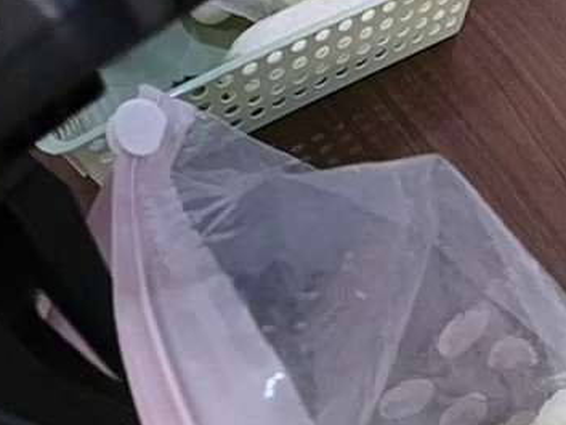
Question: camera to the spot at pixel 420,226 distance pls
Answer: That's 30.9 cm.

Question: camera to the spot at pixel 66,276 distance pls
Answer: That's 11.8 cm.

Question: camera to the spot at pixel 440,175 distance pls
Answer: That's 32.3 cm.

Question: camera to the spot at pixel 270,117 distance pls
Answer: That's 33.8 cm.

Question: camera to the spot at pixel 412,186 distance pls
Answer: That's 32.0 cm.

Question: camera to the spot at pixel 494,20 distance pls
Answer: That's 36.9 cm.

